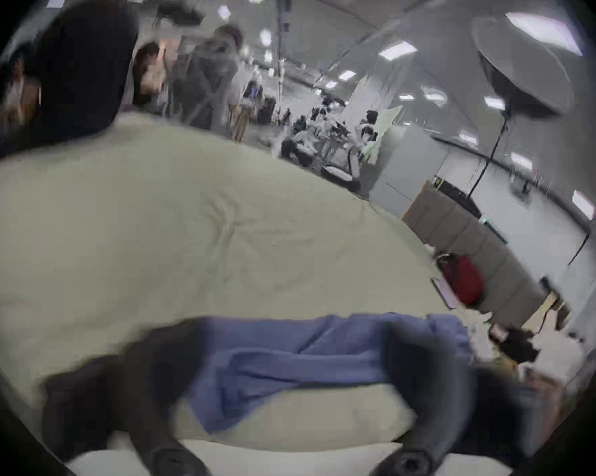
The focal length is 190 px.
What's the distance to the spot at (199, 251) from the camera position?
25.8 centimeters.
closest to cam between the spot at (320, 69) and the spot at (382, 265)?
The spot at (382, 265).
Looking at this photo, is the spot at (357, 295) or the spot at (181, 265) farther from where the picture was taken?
The spot at (357, 295).
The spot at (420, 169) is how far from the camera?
291.4 centimeters.
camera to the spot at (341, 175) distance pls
302.9 centimeters.
